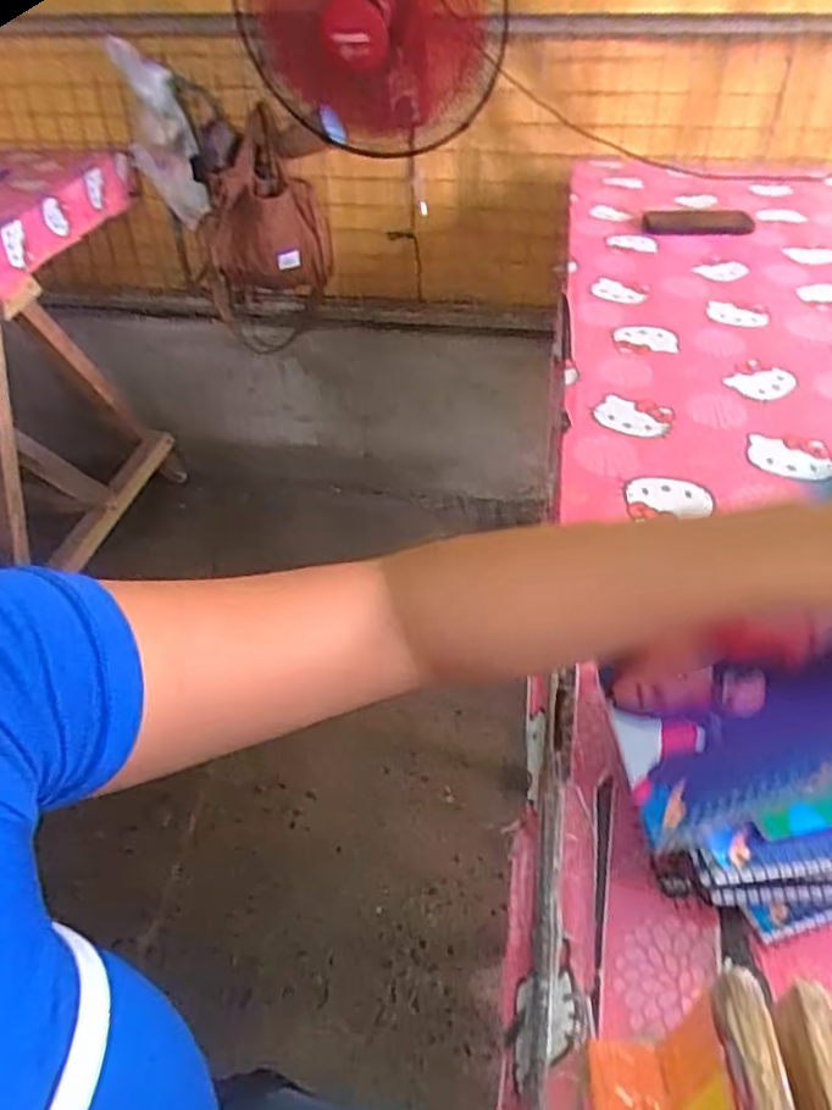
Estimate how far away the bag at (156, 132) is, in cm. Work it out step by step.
Endpoints: (136, 47), (183, 225)
Actual size: about 39.1 cm
Size in the image = sqrt((183 - 136)^2 + (225 - 47)^2) = 184 px
Focal length: about 740 px
Distance = focal length * actual size / size in the image = 740 * 39.1 / 184 = 157.2 cm
